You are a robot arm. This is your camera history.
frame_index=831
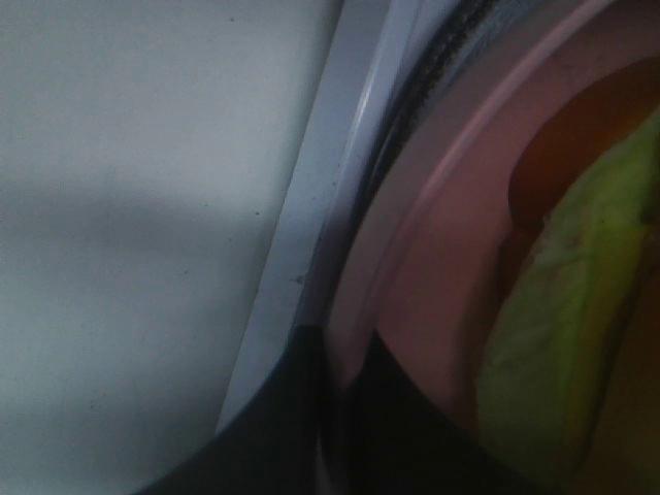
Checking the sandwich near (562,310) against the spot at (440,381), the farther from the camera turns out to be the spot at (440,381).
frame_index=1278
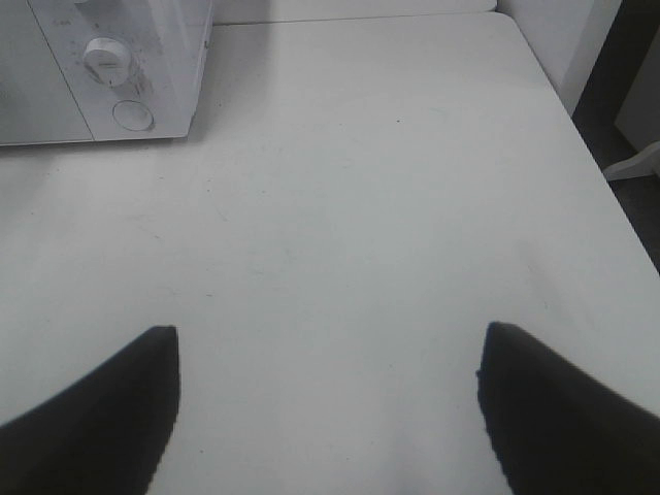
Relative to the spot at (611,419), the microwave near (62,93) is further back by 39.1 cm.
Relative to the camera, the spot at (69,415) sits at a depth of 7.9 cm.
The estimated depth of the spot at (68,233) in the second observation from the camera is 46.0 cm.
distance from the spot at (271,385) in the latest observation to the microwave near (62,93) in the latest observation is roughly 32.4 cm
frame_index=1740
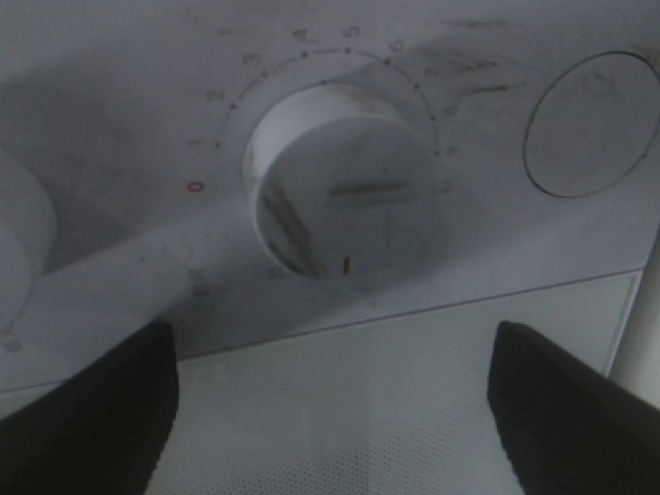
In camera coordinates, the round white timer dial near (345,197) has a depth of 9.6 cm.
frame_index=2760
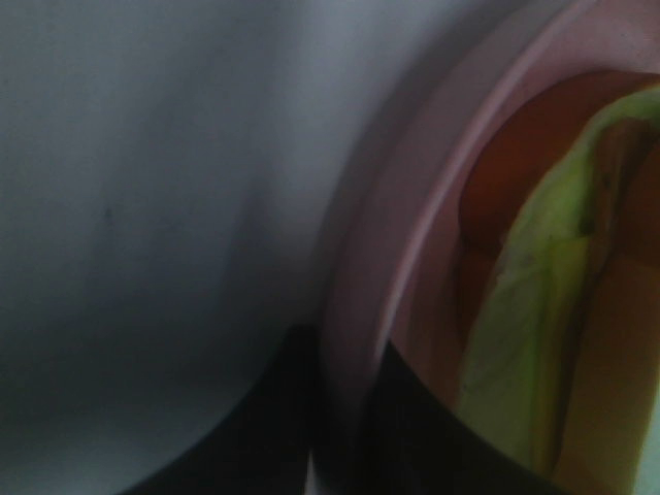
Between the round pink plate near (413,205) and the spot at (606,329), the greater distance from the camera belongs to the spot at (606,329).
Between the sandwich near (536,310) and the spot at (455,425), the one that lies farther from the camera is the sandwich near (536,310).
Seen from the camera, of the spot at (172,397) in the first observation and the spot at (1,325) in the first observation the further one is the spot at (172,397) in the first observation.
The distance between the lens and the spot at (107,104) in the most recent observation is 8.8 cm.
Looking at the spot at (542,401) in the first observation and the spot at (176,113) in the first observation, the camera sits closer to the spot at (542,401) in the first observation.
